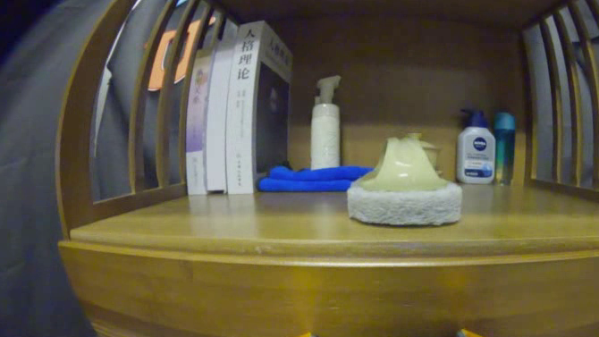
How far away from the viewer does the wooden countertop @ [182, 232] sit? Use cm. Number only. 16.1
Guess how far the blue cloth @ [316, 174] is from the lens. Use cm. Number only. 34.4
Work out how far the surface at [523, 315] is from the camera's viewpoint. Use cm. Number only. 9.2
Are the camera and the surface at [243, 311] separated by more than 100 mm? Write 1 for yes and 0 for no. 1
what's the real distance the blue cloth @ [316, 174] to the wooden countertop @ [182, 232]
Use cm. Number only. 20.8
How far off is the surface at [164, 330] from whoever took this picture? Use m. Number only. 0.152
